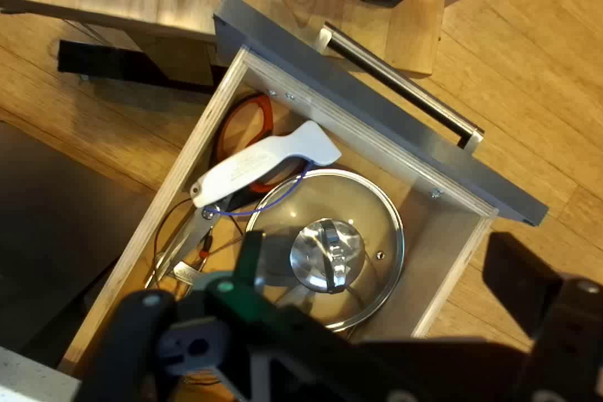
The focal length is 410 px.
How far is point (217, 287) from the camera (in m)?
0.11
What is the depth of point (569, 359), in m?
0.08
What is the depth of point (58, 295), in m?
0.41
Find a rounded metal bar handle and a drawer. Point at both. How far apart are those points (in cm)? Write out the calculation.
Rounded metal bar handle: pixel (402, 83), depth ≈ 34.7 cm
Drawer: pixel (439, 252), depth ≈ 40.7 cm
Gap in the image plane ≈ 15.9 cm
Depth gap = 40.7 − 34.7 = 6.0 cm
Distance = √(gap in the image plane² + depth gap²) = √(15.9² + 6.0²) = 17.0 cm
